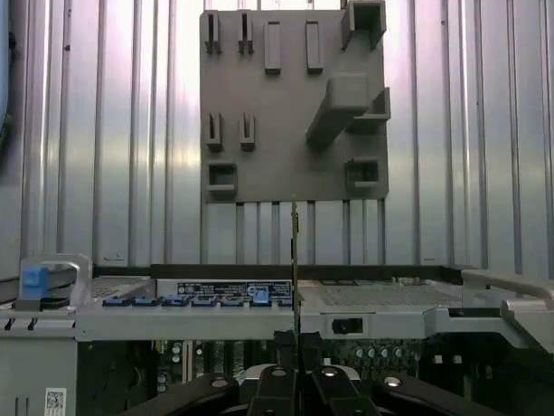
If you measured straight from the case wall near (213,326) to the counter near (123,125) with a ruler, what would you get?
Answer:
27.6 centimeters
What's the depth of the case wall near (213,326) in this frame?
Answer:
22.4 centimeters
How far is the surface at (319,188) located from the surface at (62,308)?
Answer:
26.5 centimeters
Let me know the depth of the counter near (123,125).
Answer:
39.9 centimeters
